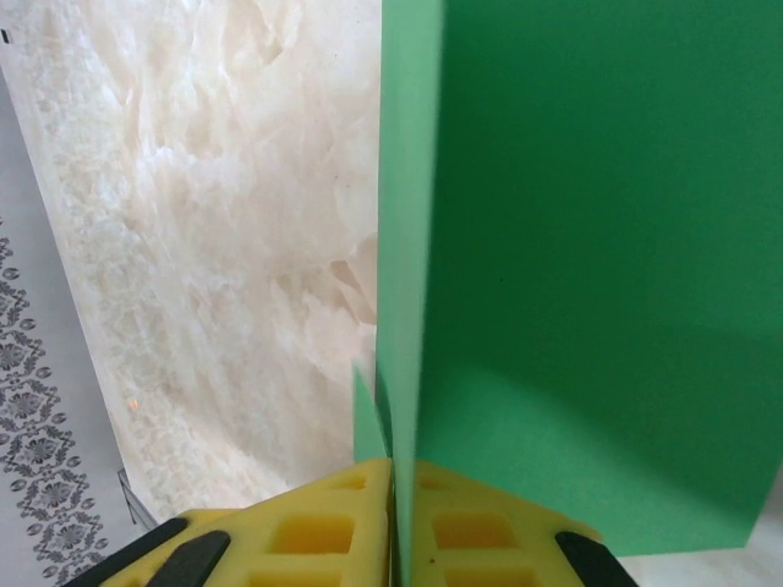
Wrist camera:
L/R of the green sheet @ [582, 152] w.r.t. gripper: right
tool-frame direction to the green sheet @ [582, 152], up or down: up
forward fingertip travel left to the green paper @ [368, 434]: 2.3 in
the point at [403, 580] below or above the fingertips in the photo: below
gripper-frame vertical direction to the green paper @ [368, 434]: down
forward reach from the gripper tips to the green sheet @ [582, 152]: 0.7 in
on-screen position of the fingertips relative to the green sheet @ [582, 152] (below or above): below
